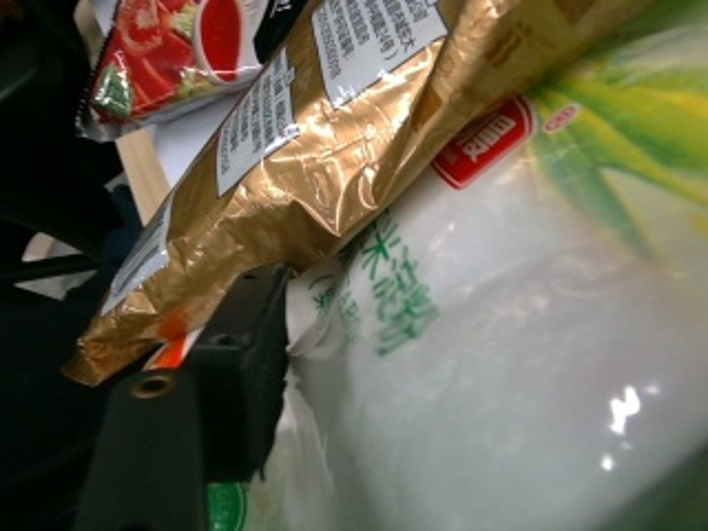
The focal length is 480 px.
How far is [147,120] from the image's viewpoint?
0.217 meters

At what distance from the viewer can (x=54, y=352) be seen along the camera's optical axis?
237mm

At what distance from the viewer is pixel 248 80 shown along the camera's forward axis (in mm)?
187

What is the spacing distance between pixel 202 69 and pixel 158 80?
2.5 centimetres

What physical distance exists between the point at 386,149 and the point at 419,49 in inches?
0.85

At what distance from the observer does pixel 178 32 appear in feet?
0.659

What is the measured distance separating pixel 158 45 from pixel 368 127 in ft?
0.556

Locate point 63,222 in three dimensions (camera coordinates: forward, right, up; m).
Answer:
(0.400, -0.246, 0.036)

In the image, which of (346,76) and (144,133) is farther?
(144,133)

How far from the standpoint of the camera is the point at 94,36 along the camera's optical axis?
36.5cm

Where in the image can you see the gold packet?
[321,167]

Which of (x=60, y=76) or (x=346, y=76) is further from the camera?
(x=60, y=76)

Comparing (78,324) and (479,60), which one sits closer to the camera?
(479,60)

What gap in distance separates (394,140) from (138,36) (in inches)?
7.41

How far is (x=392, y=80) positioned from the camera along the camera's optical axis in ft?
0.260

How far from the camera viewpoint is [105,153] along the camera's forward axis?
41.1 centimetres

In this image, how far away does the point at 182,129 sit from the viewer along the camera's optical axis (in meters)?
0.232

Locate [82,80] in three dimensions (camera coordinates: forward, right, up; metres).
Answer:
(0.355, -0.203, 0.139)
